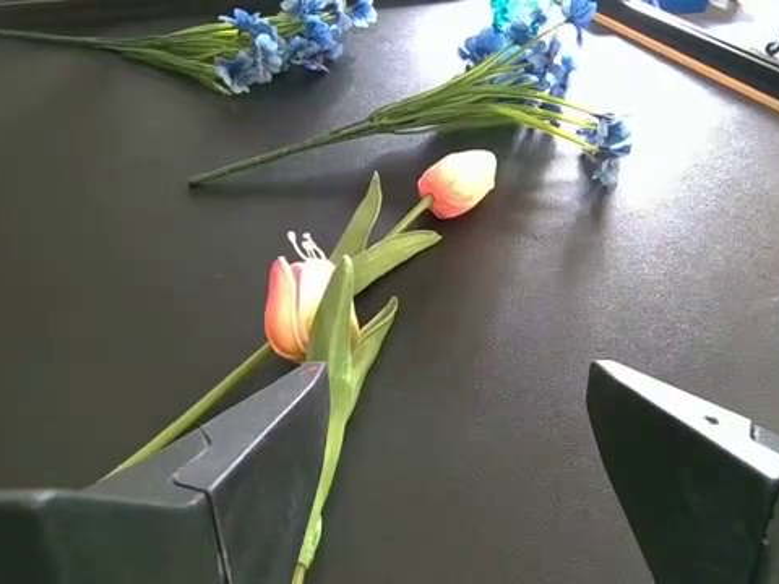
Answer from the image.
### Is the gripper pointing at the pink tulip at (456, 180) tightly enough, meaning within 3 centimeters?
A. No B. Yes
B.

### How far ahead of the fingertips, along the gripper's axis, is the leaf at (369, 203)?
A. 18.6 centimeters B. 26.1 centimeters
A.

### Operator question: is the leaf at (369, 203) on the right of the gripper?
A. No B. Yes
A.

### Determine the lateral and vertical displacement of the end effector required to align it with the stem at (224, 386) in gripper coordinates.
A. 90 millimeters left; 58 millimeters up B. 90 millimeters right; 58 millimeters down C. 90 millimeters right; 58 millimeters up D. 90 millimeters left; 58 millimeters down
D.

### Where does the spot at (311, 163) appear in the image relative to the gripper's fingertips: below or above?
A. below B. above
B.

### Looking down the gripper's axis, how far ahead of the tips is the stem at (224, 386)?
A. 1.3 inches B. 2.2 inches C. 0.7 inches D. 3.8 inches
D.

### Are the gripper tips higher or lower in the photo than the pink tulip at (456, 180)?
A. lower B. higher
A.

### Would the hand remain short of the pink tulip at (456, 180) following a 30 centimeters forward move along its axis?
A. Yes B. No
B.

